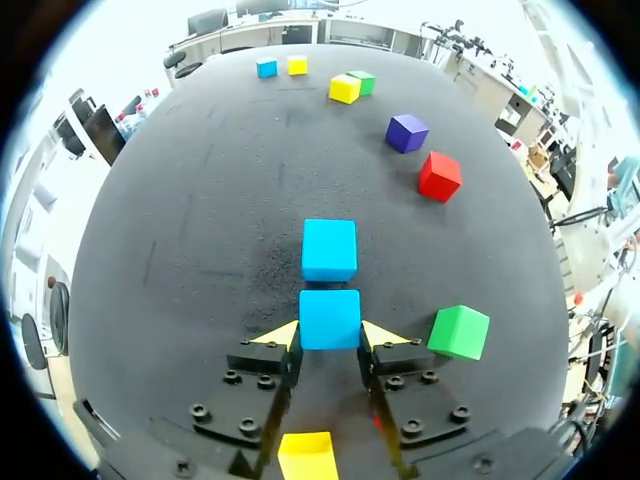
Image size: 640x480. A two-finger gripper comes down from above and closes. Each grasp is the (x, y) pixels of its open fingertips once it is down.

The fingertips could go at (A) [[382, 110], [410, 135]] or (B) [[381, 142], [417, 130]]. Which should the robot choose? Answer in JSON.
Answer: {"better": "B", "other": "finger_hits_object"}

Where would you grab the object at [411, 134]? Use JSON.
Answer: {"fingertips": [[385, 122], [422, 159]]}

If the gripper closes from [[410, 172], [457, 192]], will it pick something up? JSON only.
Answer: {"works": true}

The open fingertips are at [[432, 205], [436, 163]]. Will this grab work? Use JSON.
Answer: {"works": true}

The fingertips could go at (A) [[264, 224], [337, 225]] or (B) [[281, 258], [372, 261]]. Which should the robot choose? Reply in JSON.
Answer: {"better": "B", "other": "finger_hits_object"}

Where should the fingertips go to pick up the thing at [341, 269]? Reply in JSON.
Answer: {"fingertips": [[287, 256], [365, 259]]}

